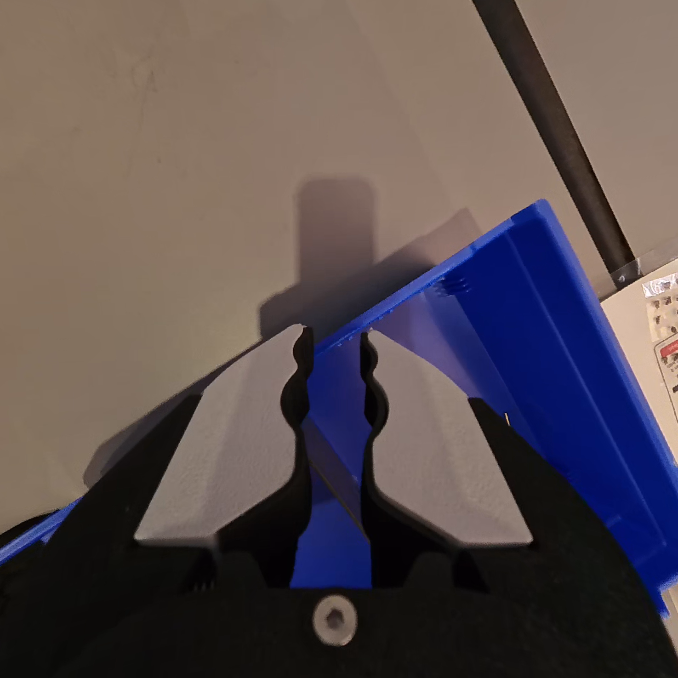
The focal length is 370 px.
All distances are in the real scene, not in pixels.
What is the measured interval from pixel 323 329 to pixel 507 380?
0.132 m

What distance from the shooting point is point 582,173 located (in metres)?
0.259

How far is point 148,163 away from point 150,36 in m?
0.068

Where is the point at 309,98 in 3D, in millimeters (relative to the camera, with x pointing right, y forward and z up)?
(-18, 235, 145)

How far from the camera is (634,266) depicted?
10.61 inches

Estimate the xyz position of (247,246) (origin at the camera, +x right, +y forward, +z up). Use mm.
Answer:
(-58, 239, 57)

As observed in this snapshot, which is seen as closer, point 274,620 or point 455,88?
point 274,620

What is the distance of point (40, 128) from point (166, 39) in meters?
0.088

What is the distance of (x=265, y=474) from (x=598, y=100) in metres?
0.319

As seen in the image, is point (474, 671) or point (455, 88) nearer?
point (474, 671)

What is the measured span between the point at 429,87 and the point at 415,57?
0.019 metres

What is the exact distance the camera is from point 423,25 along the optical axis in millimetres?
239

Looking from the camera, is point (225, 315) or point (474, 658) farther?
point (225, 315)

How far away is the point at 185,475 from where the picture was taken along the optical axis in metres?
0.070

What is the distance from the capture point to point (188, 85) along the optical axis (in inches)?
8.94

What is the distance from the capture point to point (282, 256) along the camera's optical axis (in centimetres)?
24.2

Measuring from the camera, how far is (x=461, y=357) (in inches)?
10.12

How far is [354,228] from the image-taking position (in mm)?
245

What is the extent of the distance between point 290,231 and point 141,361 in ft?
0.416

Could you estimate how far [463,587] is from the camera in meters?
0.060

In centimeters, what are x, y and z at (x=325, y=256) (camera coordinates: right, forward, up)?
(-0.9, 24.5, 5.2)
